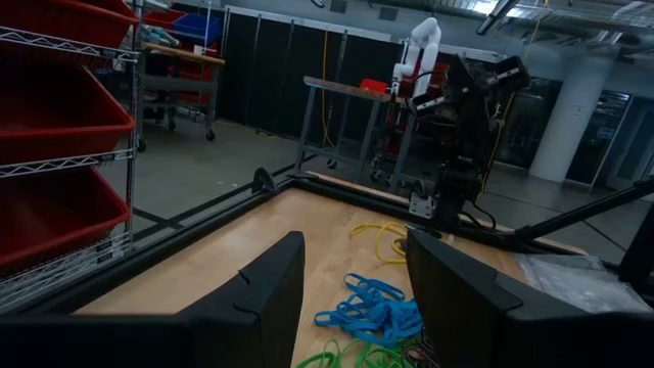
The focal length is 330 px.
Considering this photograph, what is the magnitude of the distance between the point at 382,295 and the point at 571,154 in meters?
5.488

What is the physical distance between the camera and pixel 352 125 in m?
3.607

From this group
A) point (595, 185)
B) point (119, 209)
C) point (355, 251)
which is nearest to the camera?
point (355, 251)

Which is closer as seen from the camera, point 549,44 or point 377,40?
point 377,40

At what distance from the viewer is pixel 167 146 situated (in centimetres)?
340.2

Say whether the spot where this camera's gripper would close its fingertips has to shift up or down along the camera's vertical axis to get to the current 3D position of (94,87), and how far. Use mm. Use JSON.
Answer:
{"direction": "up", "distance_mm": 357}

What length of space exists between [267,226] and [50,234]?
3.050 feet

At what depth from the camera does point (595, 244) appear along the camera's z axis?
3.272m

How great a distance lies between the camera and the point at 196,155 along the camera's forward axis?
3324 mm

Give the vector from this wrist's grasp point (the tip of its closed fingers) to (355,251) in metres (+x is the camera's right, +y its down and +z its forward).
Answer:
(0.033, 0.088, 0.439)

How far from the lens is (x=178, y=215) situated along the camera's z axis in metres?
2.076

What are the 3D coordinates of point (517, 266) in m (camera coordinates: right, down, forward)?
(0.360, 0.151, 0.628)

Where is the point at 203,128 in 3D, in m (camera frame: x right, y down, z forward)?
(-1.706, -0.804, 4.489)

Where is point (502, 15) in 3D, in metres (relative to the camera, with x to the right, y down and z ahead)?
(2.044, -2.028, 3.873)

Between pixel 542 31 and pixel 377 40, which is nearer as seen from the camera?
pixel 377 40

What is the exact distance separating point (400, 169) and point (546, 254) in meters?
2.177

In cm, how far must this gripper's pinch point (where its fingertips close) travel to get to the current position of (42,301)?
34.8

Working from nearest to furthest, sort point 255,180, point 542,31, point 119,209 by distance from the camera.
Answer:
point 255,180
point 119,209
point 542,31

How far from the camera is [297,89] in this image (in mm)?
4489

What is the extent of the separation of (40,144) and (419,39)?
7.673 ft

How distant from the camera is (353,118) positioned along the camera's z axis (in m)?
3.590

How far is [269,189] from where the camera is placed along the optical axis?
69.0 centimetres

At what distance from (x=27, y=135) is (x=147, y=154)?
2.424 meters

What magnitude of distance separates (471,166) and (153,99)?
3814mm

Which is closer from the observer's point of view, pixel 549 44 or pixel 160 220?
pixel 160 220

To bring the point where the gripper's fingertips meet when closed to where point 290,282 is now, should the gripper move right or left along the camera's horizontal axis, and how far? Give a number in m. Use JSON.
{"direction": "left", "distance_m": 0.020}

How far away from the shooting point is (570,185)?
5.136 m
